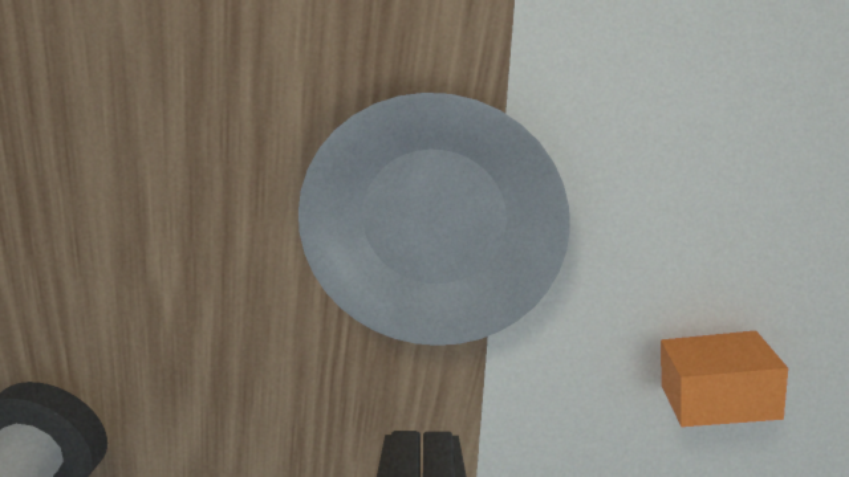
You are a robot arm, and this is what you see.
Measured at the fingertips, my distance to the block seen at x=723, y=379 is 0.244 m.
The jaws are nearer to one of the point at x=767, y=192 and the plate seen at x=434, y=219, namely the plate seen at x=434, y=219.
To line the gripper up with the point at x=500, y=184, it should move 0.043 m to the right and 0.013 m up.
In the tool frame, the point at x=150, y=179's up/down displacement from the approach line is 0.010 m up.
